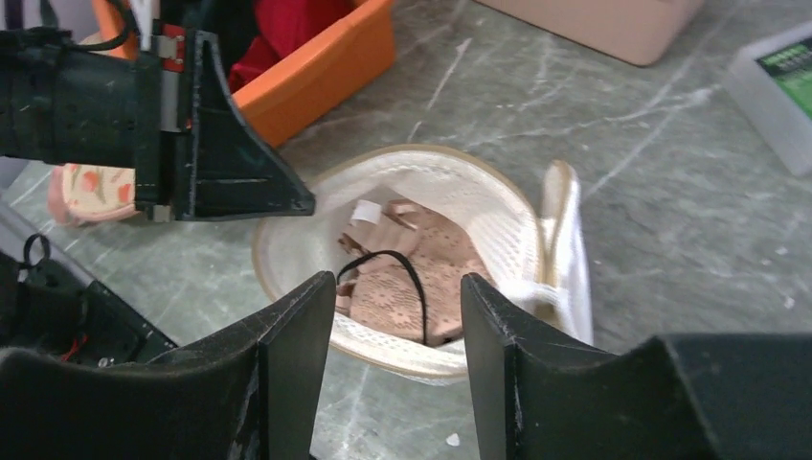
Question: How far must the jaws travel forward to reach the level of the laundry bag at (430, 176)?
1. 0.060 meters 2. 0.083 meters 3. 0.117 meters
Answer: 3

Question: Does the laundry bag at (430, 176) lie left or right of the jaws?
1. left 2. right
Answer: 2

